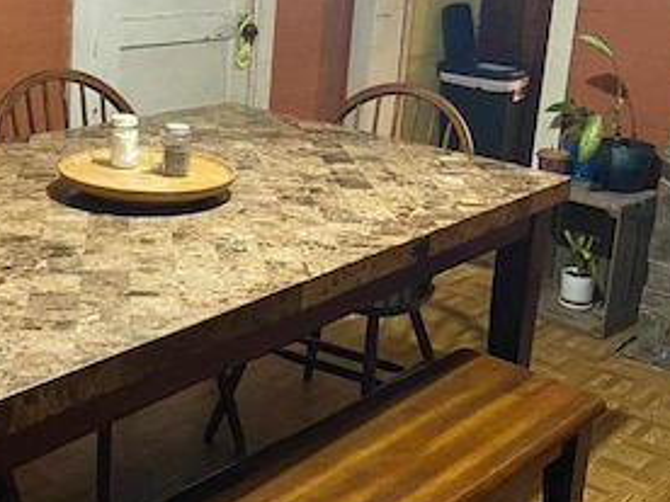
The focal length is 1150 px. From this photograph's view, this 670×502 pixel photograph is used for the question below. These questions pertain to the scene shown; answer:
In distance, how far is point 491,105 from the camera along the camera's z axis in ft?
16.5

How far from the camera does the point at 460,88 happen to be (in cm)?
506

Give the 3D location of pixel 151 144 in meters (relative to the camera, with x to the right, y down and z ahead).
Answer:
(-0.41, -0.24, 2.59)

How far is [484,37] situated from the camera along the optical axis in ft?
18.0

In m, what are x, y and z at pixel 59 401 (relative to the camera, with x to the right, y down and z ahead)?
(-0.35, 0.19, 1.48)

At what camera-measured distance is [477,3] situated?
17.6 ft

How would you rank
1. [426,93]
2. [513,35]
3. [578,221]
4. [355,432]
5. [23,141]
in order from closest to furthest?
[355,432] < [23,141] < [426,93] < [578,221] < [513,35]

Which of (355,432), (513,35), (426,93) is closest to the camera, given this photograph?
(355,432)

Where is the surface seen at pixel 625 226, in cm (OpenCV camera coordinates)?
(97, -8, 387)

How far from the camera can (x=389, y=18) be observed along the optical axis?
460 cm

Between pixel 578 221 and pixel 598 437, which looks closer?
pixel 598 437

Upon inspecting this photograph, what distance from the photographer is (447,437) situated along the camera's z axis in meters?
2.18

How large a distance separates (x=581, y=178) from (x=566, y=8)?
25.6 inches

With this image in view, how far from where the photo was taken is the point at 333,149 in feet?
9.03

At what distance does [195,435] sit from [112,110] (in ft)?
3.28

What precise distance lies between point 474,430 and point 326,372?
42.1 inches

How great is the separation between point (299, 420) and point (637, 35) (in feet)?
6.10

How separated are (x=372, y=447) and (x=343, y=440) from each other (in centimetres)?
5

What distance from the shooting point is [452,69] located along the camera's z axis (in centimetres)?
506

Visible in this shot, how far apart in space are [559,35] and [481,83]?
837 mm

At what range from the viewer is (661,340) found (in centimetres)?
377

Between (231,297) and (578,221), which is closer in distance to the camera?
(231,297)

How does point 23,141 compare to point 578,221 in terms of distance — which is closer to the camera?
point 23,141
